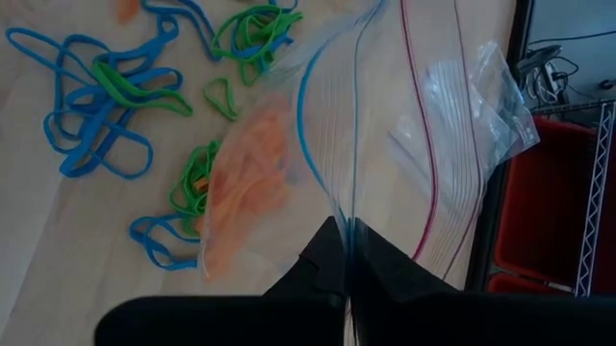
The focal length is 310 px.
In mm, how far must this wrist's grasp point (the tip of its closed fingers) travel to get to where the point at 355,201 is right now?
236

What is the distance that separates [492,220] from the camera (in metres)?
0.436

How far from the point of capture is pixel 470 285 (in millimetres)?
428

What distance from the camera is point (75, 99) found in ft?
0.724

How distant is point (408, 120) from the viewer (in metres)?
0.381

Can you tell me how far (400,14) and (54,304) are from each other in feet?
1.432

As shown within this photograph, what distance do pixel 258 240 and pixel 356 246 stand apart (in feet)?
0.713

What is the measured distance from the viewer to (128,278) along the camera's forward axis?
239mm

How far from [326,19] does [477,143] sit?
0.272 meters

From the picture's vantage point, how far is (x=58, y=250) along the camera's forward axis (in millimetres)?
218

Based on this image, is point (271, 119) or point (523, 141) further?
point (523, 141)

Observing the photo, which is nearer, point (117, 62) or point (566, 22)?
point (117, 62)

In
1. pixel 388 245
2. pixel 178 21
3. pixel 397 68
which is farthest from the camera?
pixel 397 68

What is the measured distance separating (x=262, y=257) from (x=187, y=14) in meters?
0.219

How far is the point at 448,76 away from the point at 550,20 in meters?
2.002

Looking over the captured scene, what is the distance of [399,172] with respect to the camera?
0.374 m

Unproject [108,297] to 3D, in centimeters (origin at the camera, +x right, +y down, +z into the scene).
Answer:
(-15.2, 9.3, 23.2)

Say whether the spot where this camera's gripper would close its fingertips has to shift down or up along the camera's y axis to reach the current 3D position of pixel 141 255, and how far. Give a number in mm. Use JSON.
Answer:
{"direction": "down", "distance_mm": 45}

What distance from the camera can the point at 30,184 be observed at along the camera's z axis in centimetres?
21.1

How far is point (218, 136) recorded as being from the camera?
0.894ft

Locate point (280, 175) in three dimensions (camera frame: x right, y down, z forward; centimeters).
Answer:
(-2.8, 0.1, 29.1)

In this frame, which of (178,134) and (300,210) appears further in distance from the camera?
(300,210)

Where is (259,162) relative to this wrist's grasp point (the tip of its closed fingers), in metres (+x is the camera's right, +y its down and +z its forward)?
(-0.057, -0.028, 0.171)

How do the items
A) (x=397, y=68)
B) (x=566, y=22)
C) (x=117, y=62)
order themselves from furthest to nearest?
(x=566, y=22) > (x=397, y=68) > (x=117, y=62)

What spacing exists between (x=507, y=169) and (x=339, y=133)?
0.937ft

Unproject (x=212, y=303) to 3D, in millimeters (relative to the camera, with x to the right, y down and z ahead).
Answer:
(-11, 15, 35)

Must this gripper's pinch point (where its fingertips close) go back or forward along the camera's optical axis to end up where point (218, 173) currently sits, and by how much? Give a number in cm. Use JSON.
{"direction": "forward", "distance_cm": 15.3}
